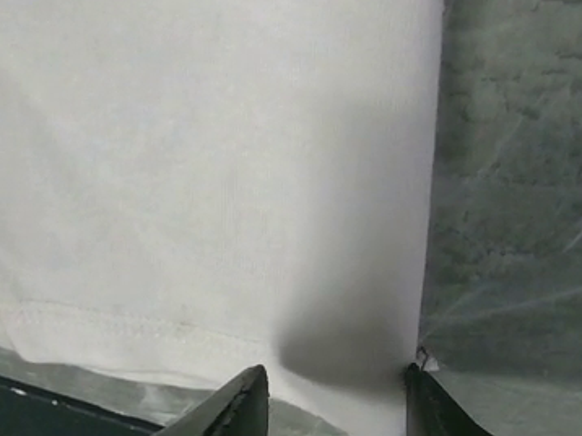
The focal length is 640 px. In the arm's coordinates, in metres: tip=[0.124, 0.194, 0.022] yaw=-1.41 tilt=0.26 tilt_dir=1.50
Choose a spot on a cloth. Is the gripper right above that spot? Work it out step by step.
Cloth: pixel (129, 145)
Going straight down, the gripper lands at: (339, 372)
Gap right in the image ≈ -0.042 m
Gap up in the image ≈ 0.052 m
Image right, in the arm's axes = (cos(yaw), sin(yaw)) = (cos(-1.41), sin(-1.41)) = (0.160, -0.987)
Image up, in the arm's axes = (-sin(yaw), cos(yaw)) = (0.987, 0.160)
Move = gap right × image right + gap up × image up = -0.042 × (0.160, -0.987) + 0.052 × (0.987, 0.160) = (0.045, 0.050) m
New position = tip + move = (0.124, 0.194) + (0.045, 0.050) = (0.169, 0.244) m
Distance to move = √(0.045² + 0.050²) = 0.067 m
Lined up (within 0.02 m)? 0.067 ≥ 0.02, so no
